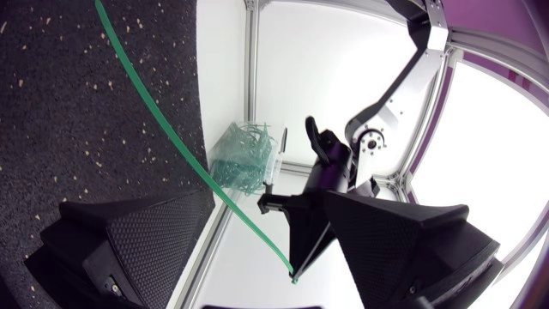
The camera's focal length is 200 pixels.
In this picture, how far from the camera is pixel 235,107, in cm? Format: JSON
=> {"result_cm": 65.2}
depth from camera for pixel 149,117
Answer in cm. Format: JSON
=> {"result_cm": 24.2}
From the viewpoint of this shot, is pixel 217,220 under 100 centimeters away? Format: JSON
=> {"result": true}
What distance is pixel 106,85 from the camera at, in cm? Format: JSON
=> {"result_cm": 15.4}
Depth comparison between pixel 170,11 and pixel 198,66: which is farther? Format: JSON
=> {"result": "pixel 198,66"}
